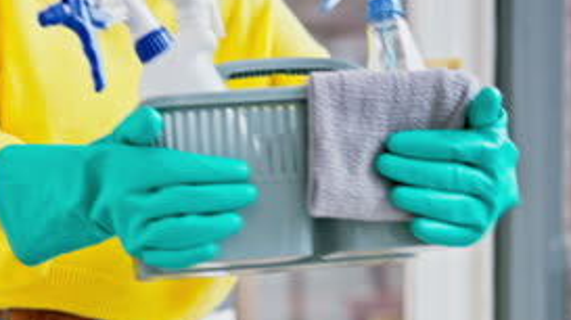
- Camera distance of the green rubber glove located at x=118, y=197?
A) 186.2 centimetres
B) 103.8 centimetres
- B
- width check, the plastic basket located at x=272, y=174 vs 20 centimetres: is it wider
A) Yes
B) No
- A
